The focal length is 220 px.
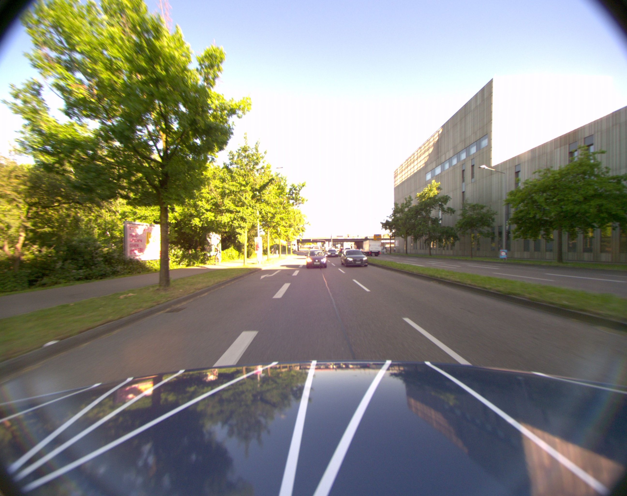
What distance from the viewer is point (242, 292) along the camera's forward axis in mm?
8772

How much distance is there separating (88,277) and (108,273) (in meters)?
0.99

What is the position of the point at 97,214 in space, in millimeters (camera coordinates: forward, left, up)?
(10790, 10629, 1772)

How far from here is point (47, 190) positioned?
9.03 metres

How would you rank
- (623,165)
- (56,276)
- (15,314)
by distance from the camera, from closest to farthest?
(15,314) → (56,276) → (623,165)

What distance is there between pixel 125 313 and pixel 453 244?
41894 mm

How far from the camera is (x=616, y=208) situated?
14487 mm

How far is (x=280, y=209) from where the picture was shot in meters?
26.6

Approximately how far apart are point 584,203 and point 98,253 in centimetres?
3268

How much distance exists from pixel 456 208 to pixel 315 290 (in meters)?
43.6

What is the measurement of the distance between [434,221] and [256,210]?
37059 mm

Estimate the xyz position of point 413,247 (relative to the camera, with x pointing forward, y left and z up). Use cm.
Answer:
(5990, -2682, 70)

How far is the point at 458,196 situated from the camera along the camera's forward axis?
41.2 metres

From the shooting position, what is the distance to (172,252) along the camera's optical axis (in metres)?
19.7

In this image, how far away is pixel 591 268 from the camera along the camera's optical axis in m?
15.4

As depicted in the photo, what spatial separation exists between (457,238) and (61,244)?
44439 mm

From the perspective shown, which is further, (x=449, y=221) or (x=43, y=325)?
(x=449, y=221)

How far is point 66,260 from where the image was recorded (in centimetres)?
1212

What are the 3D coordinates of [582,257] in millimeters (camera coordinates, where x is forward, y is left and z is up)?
(22304, -27122, -718)

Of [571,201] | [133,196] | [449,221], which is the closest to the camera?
[133,196]

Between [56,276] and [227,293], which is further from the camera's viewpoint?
[56,276]

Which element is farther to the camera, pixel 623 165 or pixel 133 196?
pixel 623 165

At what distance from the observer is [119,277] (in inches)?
533
